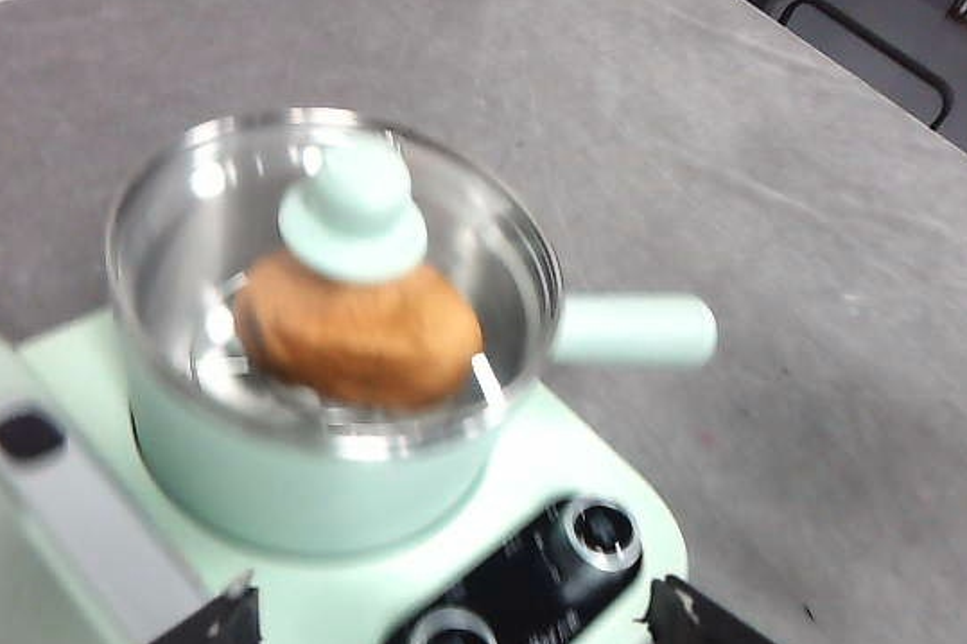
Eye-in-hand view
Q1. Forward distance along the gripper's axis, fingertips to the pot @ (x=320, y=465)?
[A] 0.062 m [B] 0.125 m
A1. [B]

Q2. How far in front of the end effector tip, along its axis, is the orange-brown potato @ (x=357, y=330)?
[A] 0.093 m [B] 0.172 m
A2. [B]

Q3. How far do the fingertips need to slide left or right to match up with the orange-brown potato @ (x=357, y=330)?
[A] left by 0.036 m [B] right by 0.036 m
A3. [A]

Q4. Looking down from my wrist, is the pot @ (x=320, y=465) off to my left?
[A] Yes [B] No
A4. [A]

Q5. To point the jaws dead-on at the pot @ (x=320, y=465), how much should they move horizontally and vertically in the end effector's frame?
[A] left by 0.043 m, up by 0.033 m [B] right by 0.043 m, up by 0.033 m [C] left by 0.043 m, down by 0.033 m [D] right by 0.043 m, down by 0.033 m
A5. [C]

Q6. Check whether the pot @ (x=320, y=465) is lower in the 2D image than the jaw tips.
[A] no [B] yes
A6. [A]

